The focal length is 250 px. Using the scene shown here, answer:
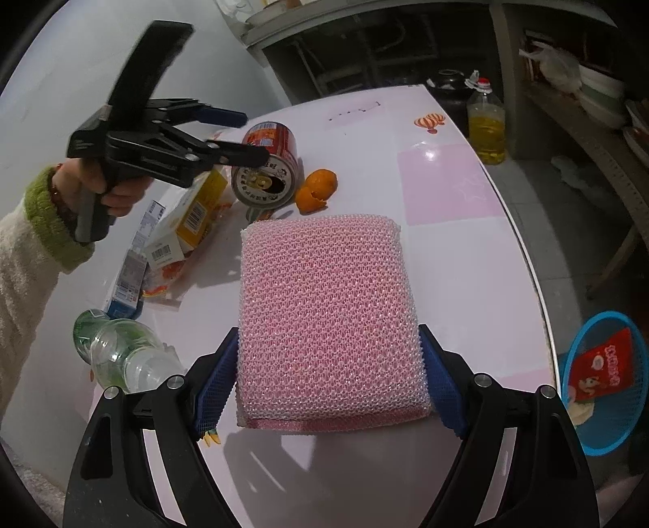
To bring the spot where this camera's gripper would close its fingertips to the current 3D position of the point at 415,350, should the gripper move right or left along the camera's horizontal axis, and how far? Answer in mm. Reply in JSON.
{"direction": "right", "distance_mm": 32}

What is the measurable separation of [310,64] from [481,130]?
106.5cm

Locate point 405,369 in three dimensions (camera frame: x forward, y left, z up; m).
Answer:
(0.088, -0.028, -0.040)

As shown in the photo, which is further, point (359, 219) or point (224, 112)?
point (224, 112)

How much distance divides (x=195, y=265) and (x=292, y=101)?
1.13 m

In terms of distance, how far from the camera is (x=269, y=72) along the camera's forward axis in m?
0.86

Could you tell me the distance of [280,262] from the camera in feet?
0.37

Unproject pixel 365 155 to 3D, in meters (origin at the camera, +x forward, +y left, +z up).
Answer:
(0.234, -0.034, 0.113)

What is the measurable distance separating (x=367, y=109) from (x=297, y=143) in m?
0.12

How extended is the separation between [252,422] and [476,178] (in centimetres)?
21.7

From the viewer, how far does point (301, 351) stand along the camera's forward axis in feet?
0.30

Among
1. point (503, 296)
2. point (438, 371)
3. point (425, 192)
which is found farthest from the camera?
point (425, 192)

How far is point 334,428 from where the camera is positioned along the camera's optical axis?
0.285ft

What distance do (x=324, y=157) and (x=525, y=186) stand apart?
844mm

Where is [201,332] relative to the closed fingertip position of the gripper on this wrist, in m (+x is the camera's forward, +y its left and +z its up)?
(0.051, 0.109, -0.018)

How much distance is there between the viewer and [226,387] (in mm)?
83

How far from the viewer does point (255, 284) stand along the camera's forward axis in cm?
10.8

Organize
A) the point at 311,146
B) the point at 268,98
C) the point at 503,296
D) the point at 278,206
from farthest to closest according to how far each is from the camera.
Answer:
the point at 268,98
the point at 311,146
the point at 278,206
the point at 503,296

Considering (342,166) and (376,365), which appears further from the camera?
(342,166)

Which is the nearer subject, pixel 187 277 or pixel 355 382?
pixel 355 382

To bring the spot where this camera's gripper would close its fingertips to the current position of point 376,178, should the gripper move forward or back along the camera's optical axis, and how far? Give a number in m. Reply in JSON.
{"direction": "forward", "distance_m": 0.076}

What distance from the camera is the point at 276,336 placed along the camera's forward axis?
0.316 feet

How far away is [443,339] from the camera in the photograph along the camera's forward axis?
11.5cm

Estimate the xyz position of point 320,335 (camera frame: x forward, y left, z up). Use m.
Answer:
(0.095, 0.005, -0.027)

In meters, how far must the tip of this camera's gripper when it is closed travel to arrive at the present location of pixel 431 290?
0.06

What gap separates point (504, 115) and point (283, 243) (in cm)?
99.7

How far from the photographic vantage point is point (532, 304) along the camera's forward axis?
10.3cm
